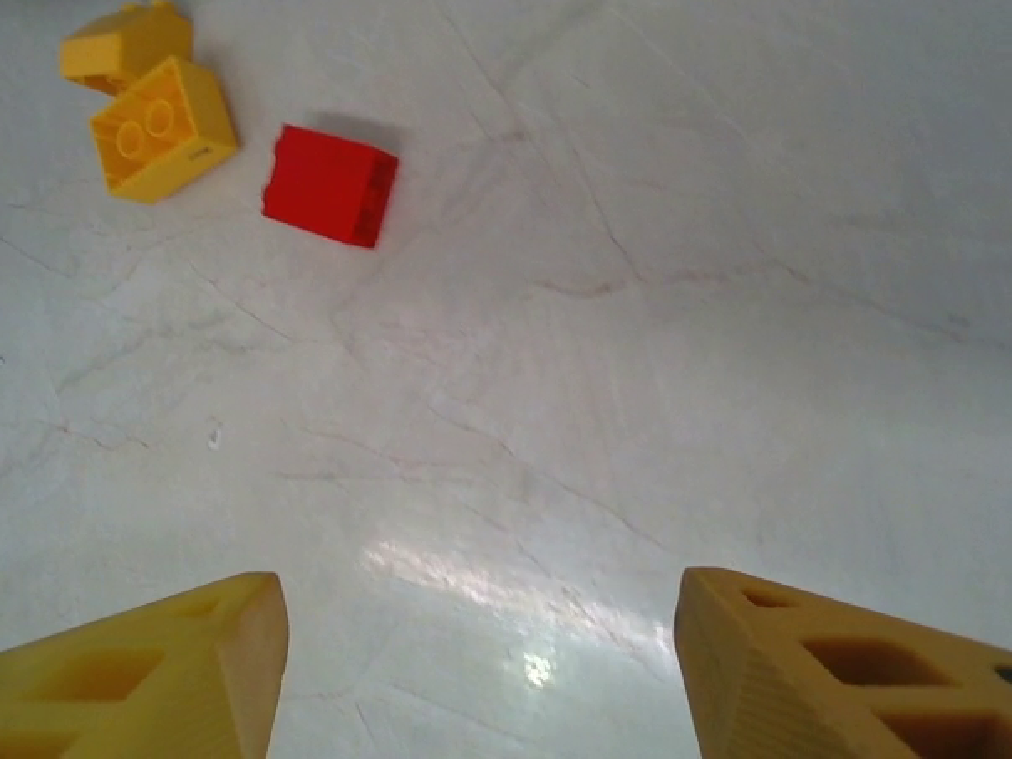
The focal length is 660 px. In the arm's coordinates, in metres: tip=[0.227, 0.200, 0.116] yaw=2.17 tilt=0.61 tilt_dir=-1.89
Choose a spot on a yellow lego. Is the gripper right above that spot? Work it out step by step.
Yellow lego: pixel (116, 47)
Spot straight below the gripper: (622, 482)
Error right in the picture: about -0.163 m
Error up in the picture: about 0.146 m
Picture right, in the arm's axes = (cos(yaw), sin(yaw)) = (cos(2.17), sin(2.17)) = (-0.564, 0.826)
Picture up, in the arm's axes = (-sin(yaw), cos(yaw)) = (-0.826, -0.564)
Move = error right * picture right + error up * picture up = -0.163 * (-0.564, 0.826) + 0.146 * (-0.826, -0.564) = (-0.029, -0.217) m
New position = tip + move = (0.227, 0.200) + (-0.029, -0.217) = (0.198, -0.017) m
Length of the move = sqrt((-0.029)^2 + (-0.217)^2) = 0.219 m
Lined up (within 0.02 m)? 0.219 >= 0.02, so no
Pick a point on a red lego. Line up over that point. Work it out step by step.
Red lego: pixel (332, 181)
Spot straight below the gripper: (622, 482)
Error right in the picture: about -0.086 m
Error up in the picture: about 0.094 m
Picture right, in the arm's axes = (cos(yaw), sin(yaw)) = (cos(2.17), sin(2.17)) = (-0.564, 0.826)
Picture up, in the arm's axes = (-sin(yaw), cos(yaw)) = (-0.826, -0.564)
Move = error right * picture right + error up * picture up = -0.086 * (-0.564, 0.826) + 0.094 * (-0.826, -0.564) = (-0.029, -0.124) m
New position = tip + move = (0.227, 0.200) + (-0.029, -0.124) = (0.198, 0.076) m
Length of the move = sqrt((-0.029)^2 + (-0.124)^2) = 0.127 m
Lined up already (within 0.02 m)? 0.127 >= 0.02, so no
